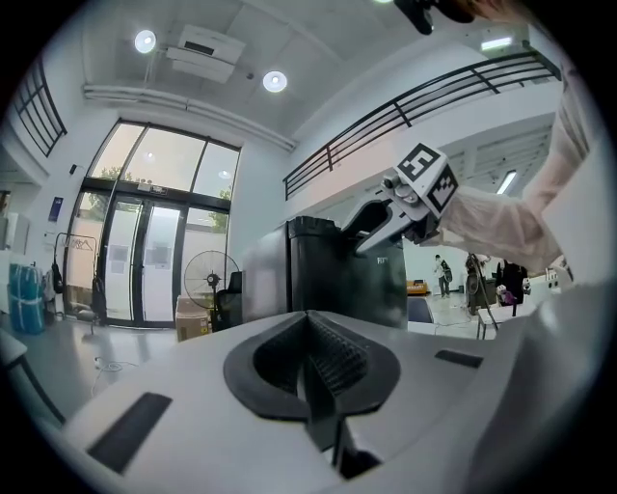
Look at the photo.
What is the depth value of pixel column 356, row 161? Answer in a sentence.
Pixel column 356, row 161 is at a depth of 231.0 centimetres.
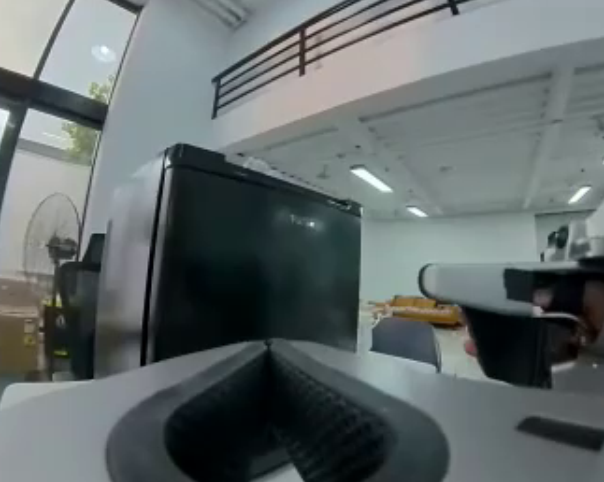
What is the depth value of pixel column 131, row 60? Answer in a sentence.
Pixel column 131, row 60 is at a depth of 297.9 centimetres.
